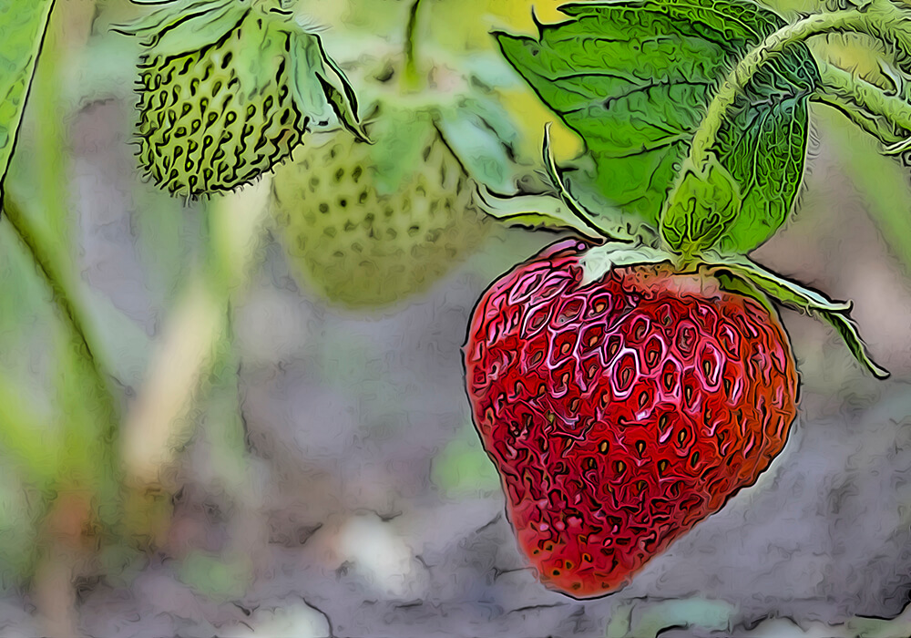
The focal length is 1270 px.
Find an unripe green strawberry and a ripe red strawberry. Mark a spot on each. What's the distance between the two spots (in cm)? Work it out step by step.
Unripe green strawberry: at (375, 214), depth ≈ 13.8 cm
Ripe red strawberry: at (620, 408), depth ≈ 11.7 cm
Gap in the image plane ≈ 3.1 cm
Depth gap = 13.8 − 11.7 = 2.1 cm
Distance = √(gap in the image plane² + depth gap²) = √(3.1² + 2.1²) = 3.7 cm
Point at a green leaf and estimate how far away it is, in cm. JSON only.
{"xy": [768, 147], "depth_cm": 12.8}
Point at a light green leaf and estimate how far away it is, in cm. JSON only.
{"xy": [802, 304], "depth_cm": 12.7}
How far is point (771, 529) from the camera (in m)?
0.141
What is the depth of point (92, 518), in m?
0.144
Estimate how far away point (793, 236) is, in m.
0.136
